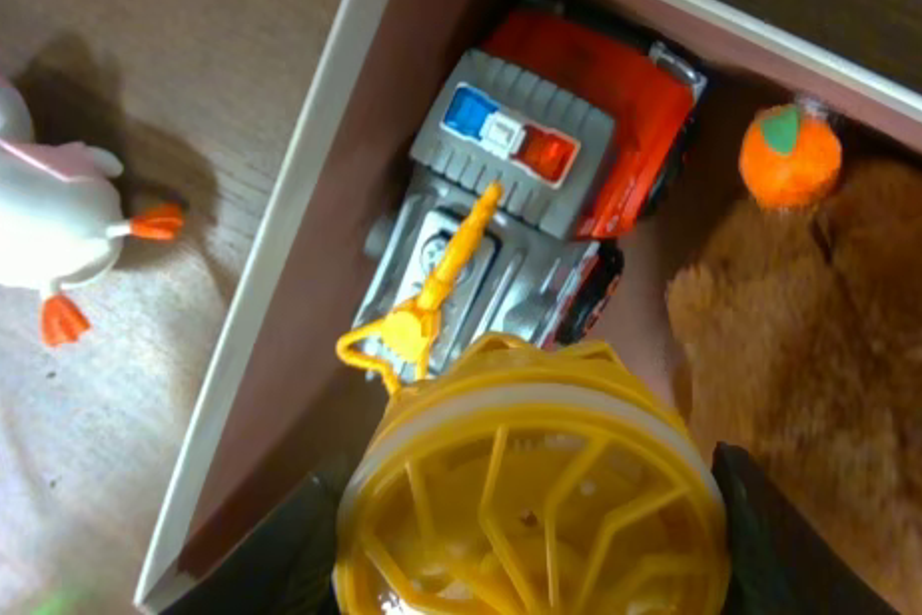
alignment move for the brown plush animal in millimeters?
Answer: 67 millimeters right, then 4 millimeters up
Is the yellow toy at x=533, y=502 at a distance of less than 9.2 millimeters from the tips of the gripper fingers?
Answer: no
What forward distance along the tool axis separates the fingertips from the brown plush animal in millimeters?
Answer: 24 millimeters
